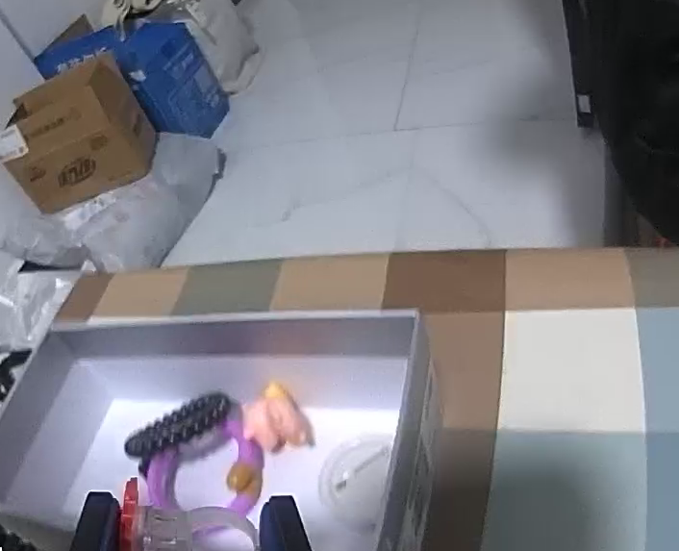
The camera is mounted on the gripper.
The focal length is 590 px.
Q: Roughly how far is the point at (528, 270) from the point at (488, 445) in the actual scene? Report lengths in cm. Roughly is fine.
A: Measured point to point, the point at (528, 270) and the point at (488, 445) are 10 cm apart.
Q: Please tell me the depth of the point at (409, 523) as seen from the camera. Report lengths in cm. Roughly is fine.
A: The camera is separated from the point at (409, 523) by 18 cm.
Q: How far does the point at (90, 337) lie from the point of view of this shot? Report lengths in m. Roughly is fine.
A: From where the picture was taken, the point at (90, 337) is about 0.26 m away.
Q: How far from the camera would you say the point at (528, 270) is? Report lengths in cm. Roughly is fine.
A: Relative to the camera, the point at (528, 270) sits at a depth of 28 cm.
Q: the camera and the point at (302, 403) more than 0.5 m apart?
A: no
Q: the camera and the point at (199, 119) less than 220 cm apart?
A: yes
